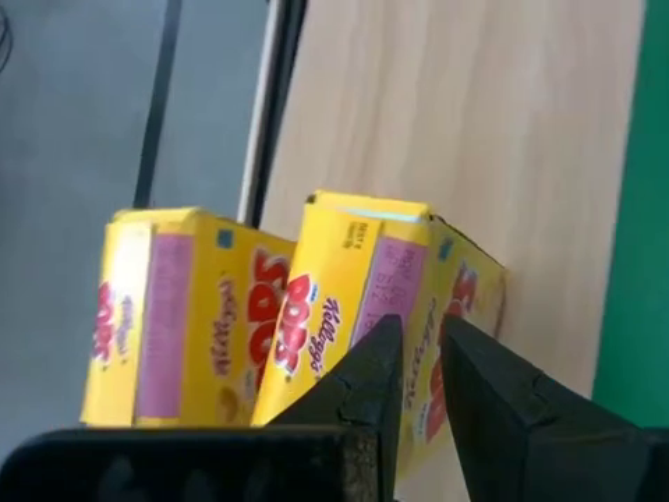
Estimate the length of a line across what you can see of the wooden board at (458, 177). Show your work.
Actual span ≈ 19.2 cm
Edge pixels: (277, 153), (617, 198)
Span in the image = √((617 − 277)² + (198 − 153)²) = 343 px
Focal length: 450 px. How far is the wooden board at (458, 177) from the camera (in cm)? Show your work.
Distance = focal length × actual span ÷ span in the image = 450 × 19.2 ÷ 343 = 25.2 cm
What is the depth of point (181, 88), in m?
1.510
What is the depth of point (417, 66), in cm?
25.7
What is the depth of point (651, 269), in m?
0.240
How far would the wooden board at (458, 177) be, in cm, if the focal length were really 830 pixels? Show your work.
Distance = focal length × actual span ÷ span in the image = 830 × 19.2 ÷ 343 = 46.5 cm
